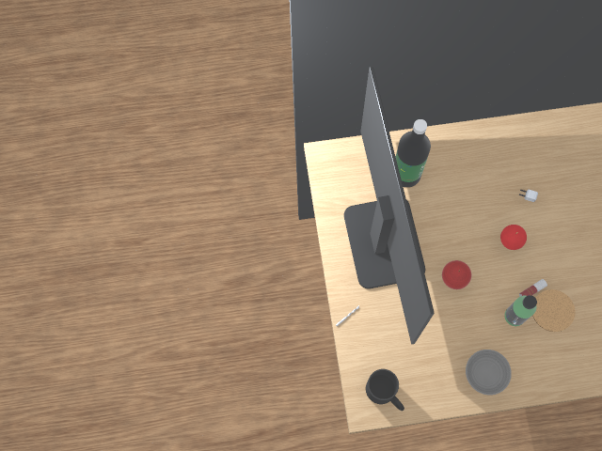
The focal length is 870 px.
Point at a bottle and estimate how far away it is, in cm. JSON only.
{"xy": [413, 154], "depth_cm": 204.4}
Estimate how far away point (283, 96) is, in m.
3.352
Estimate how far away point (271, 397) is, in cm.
300.0
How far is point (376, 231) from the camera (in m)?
2.058
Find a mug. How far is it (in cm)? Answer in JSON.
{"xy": [384, 388], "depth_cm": 207.4}
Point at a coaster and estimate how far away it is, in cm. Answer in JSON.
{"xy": [554, 310], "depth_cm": 212.8}
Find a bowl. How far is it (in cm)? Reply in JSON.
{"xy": [488, 372], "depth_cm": 208.3}
